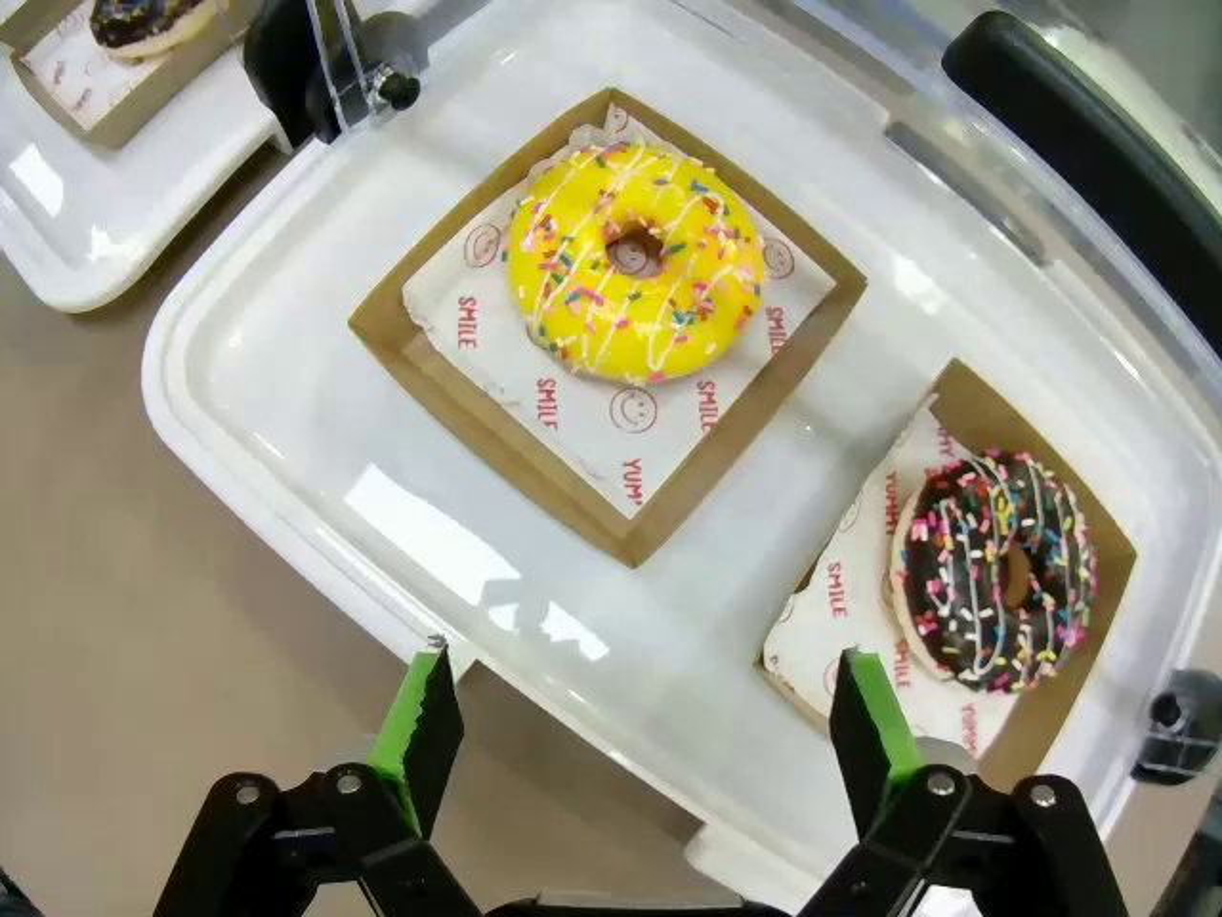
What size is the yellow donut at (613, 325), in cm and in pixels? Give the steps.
Actual size ~ 8.9 cm
Edges: (510, 237), (759, 287)
Apparent size = sqrt((759 - 510)**2 + (287 - 237)**2) = 254 px
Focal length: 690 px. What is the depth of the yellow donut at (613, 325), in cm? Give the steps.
Distance from the camera = focal length * actual size / apparent size = 690 * 8.9 / 254 = 24.2 cm
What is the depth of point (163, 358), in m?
0.218
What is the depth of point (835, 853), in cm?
23.1
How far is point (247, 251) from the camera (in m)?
0.230
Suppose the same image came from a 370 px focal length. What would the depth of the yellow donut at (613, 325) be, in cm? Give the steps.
Distance from the camera = focal length * actual size / apparent size = 370 * 8.9 / 254 = 13.0 cm
